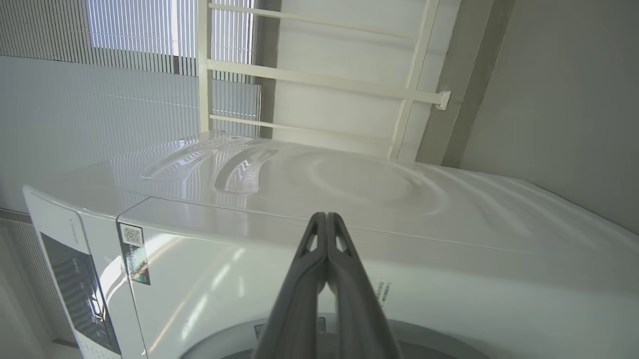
Question: What's the distance from my viewpoint to point (587, 282) (inches)? Answer in JSON.
Answer: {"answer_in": 9.1}

Question: What's the camera's distance to point (319, 62) (inches)? Answer in JSON.
Answer: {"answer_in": 37.0}

Question: How far away does point (514, 68) sit from the point where this was shot (inches)? Answer in JSON.
Answer: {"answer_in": 29.5}

Question: please estimate depth for point (515, 106)
I need it in inches. Answer in JSON.
Answer: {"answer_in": 28.4}

Question: Need the farther of point (486, 275) and point (513, 17) from the camera. Answer in JSON.
Answer: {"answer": "point (513, 17)"}

Question: How far is point (69, 111) from where the picture was taken (inches)? Answer in JSON.
Answer: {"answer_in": 41.4}

